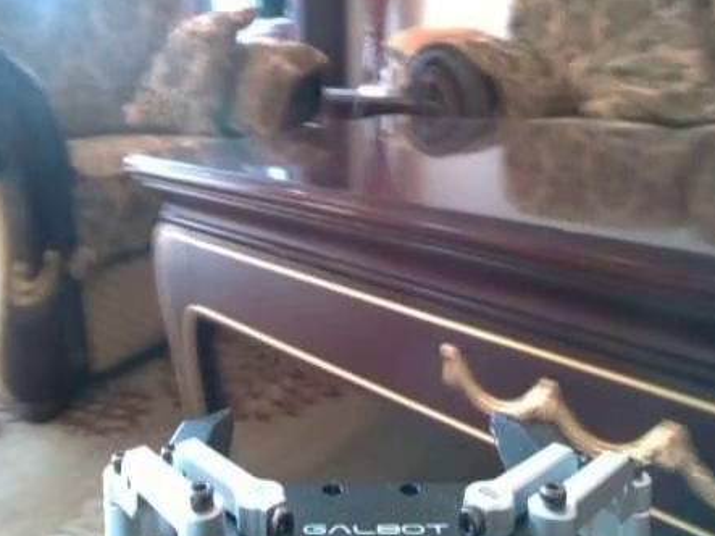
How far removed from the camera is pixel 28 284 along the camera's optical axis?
1.10m

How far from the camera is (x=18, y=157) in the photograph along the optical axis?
103.3 cm

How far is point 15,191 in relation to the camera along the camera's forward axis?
3.417ft

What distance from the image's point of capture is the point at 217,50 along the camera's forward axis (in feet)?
5.21

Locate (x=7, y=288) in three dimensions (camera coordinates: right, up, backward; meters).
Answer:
(-0.750, -0.032, -1.083)

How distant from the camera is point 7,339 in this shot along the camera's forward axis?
1112mm

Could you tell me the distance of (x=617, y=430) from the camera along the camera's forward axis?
431 mm

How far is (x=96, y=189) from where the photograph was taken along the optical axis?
116.7 cm

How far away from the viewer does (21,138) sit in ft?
3.39

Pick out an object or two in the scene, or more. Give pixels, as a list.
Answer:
- dark coffee table (488, 259)
